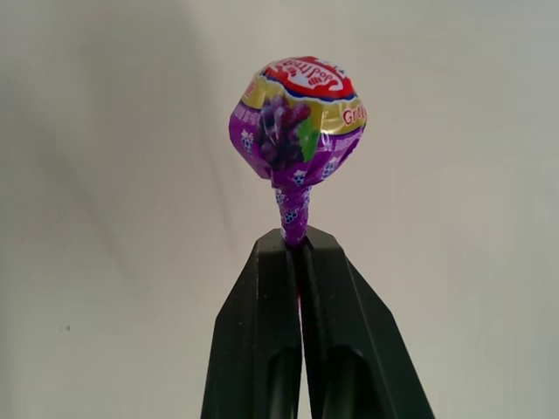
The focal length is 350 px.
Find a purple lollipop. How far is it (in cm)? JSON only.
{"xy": [297, 118], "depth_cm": 6.9}
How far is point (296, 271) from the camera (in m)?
0.080
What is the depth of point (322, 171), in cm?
7.2
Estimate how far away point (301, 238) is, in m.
0.084
